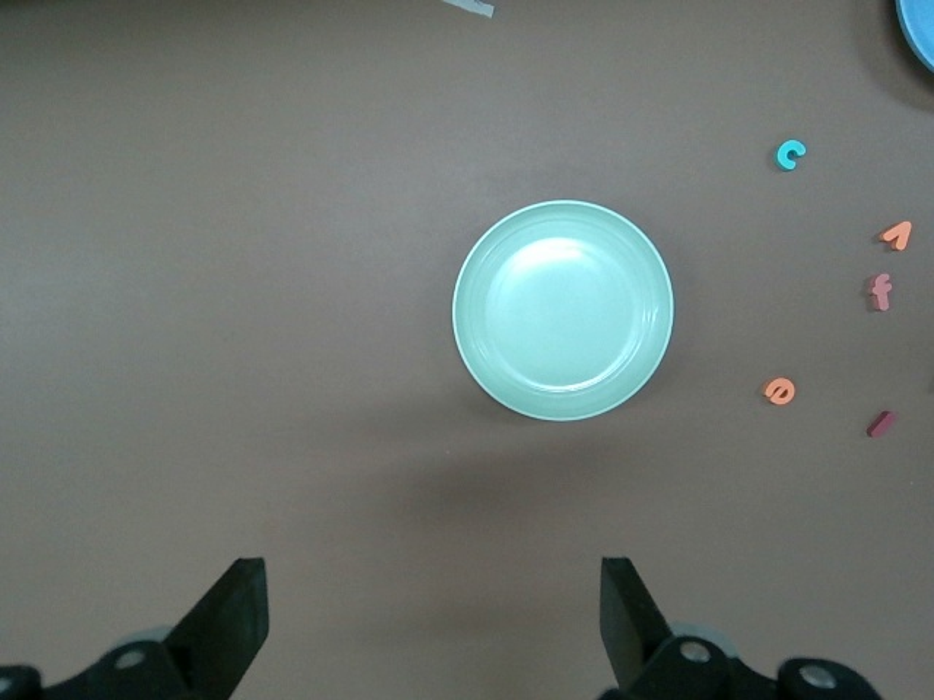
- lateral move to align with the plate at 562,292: 3.7 in to the right
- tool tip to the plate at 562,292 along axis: 14.5 in
